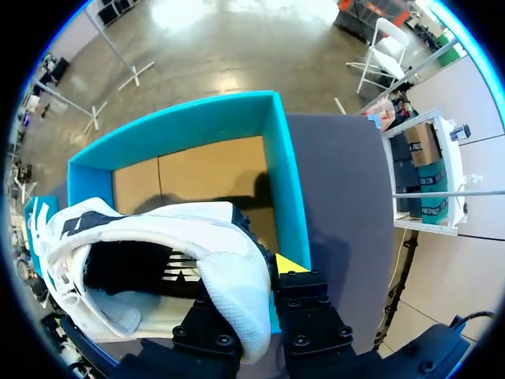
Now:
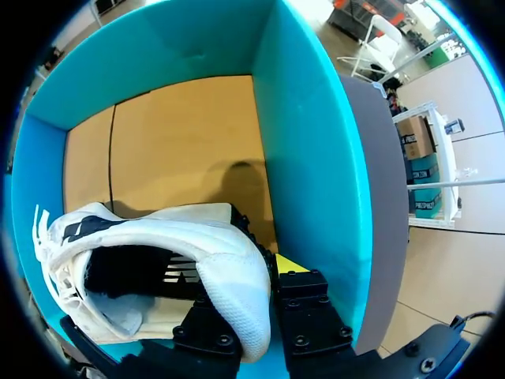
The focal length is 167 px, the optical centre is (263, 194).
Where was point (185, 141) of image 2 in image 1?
[219, 191]
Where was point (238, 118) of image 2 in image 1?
[254, 174]
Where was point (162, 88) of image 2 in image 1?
[195, 146]
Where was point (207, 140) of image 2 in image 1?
[234, 191]
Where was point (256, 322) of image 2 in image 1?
on the gripper
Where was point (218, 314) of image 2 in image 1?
on the gripper
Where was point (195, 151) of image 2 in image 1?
[226, 198]
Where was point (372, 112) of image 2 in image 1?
[362, 148]
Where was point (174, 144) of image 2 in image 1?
[212, 193]
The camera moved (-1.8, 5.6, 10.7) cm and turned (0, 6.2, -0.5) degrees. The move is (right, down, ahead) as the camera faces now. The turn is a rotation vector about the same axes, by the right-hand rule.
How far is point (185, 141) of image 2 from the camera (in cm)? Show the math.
Same point in image 1: (219, 191)
Lens distortion: too large to triangulate
Depth by eye ≈ 17.2 cm
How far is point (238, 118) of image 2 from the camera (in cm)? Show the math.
Same point in image 1: (254, 174)
Lens distortion: too large to triangulate
Depth by eye ≈ 18.6 cm
